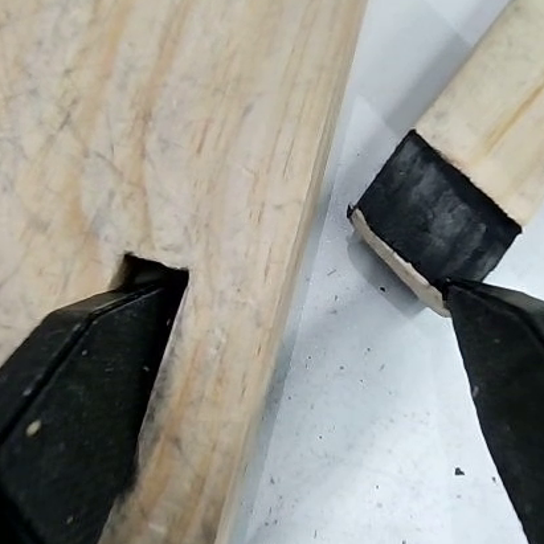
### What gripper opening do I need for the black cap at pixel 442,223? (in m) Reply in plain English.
The real width of the black cap at pixel 442,223 is roughly 0.024 metres.

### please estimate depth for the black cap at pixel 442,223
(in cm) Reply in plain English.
Along the camera's viewing axis, the black cap at pixel 442,223 is 9.6 centimetres out.

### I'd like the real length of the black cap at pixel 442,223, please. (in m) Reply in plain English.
The object referred to as the black cap at pixel 442,223 is roughly 0.035 metres long.

